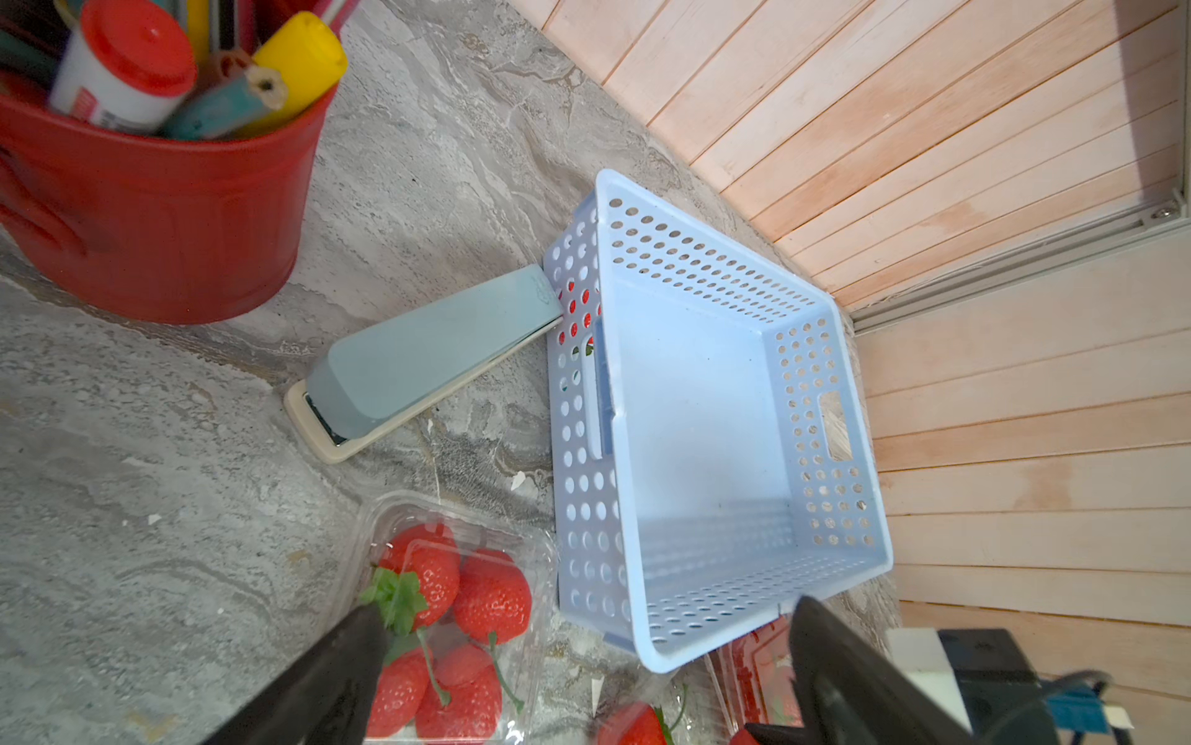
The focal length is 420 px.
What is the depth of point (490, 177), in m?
0.299
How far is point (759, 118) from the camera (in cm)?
46.8
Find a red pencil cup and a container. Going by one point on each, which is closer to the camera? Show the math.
Red pencil cup: pixel (159, 226), depth ≈ 11.9 cm
Container: pixel (717, 498), depth ≈ 37.1 cm
Depths: 11.9 < 37.1
Closer: red pencil cup
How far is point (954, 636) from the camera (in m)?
0.187
